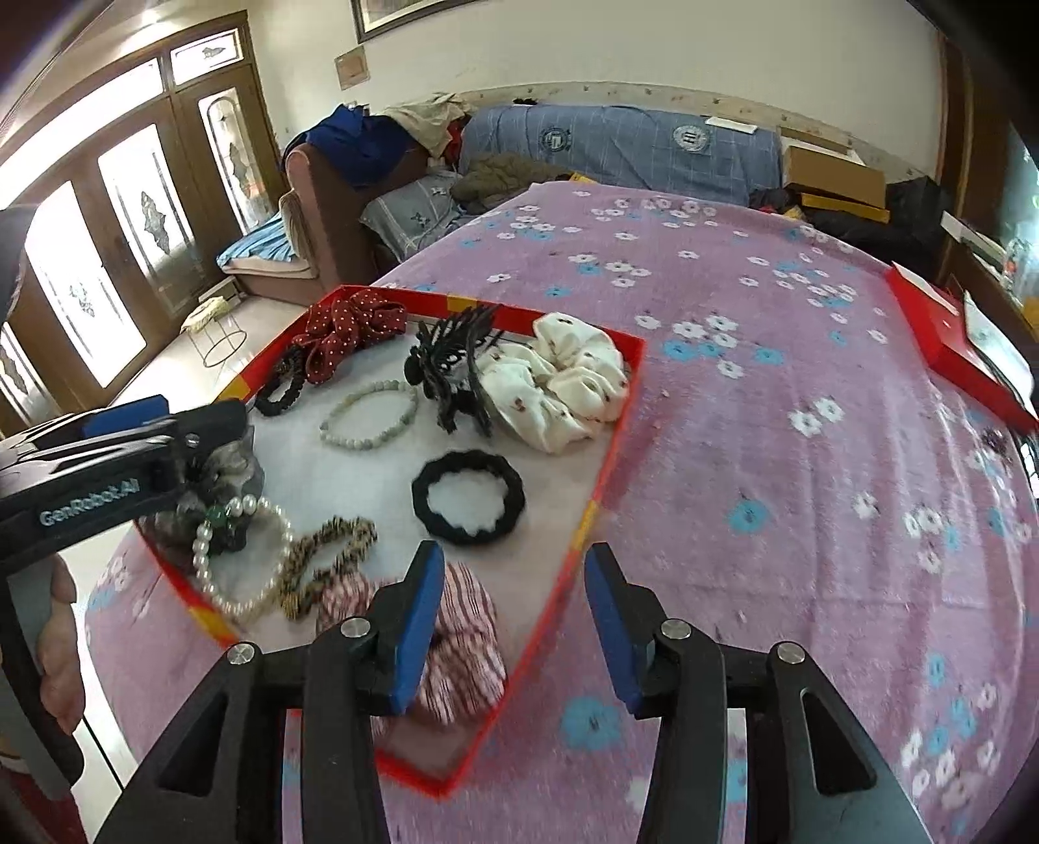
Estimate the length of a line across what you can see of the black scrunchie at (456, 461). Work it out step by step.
Physical span ≈ 5.5 cm
Edges: (413, 503), (523, 493)
Span in the image = √((523 − 413)² + (503 − 493)²) = 110 px
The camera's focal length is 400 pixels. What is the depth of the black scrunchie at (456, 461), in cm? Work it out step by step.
Depth = focal length × physical span ÷ span in the image = 400 × 5.5 ÷ 110 = 20.0 cm
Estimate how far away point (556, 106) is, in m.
1.29
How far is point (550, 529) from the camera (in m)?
0.19
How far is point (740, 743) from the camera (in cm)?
11.5
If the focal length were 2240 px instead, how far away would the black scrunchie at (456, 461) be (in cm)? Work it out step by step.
Depth = focal length × physical span ÷ span in the image = 2240 × 5.5 ÷ 110 = 112.0 cm
